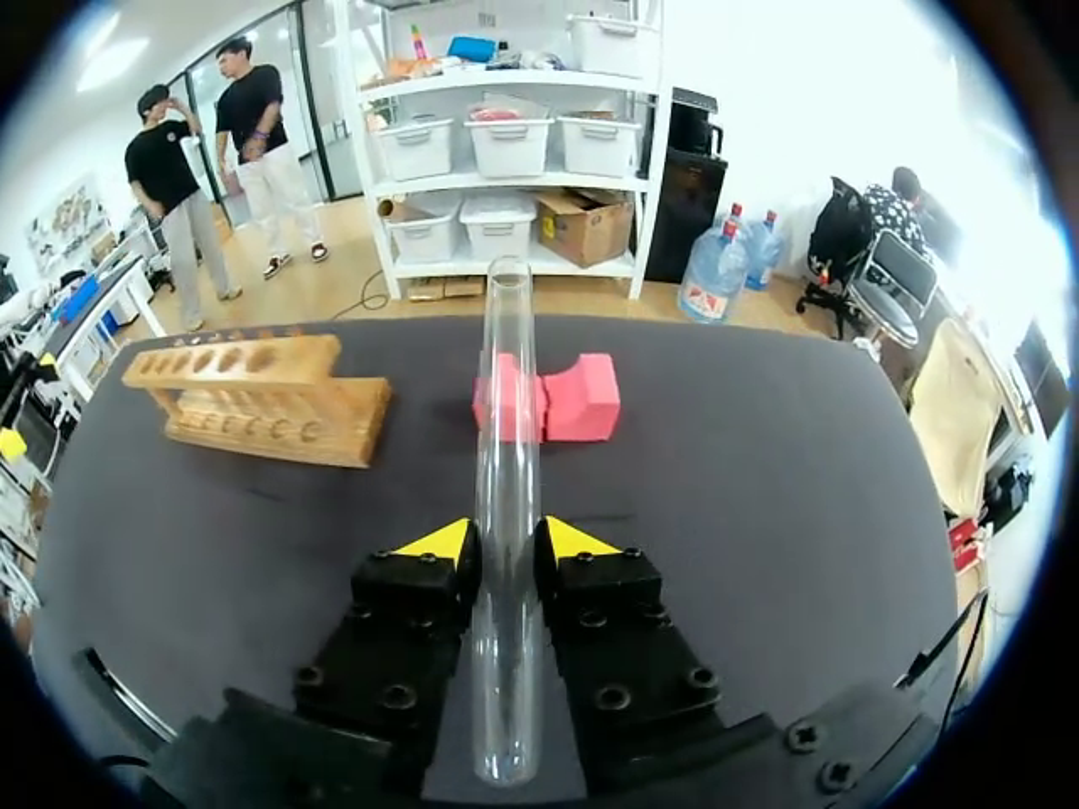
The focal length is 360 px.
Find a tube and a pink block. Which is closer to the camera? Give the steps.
Tube: pixel (508, 619), depth ≈ 8.9 cm
Pink block: pixel (582, 395), depth ≈ 20.6 cm
Comparison: 8.9 < 20.6
Closer: tube
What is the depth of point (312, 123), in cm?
216.3
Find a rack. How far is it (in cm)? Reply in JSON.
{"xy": [440, 100], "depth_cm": 123.6}
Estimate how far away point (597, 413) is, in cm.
20.6
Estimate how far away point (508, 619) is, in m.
0.089
